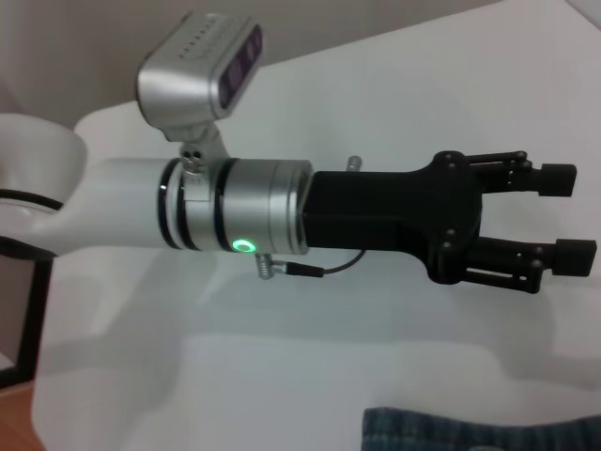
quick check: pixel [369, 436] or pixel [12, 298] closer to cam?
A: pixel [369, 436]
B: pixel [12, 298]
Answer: A
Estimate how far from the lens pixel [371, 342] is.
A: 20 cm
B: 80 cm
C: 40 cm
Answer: C
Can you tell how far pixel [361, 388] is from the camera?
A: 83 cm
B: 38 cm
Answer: B
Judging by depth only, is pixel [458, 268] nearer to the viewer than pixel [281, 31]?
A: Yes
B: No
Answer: A
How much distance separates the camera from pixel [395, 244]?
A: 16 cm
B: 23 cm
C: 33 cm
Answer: C
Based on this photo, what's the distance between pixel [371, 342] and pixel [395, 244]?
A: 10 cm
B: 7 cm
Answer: A
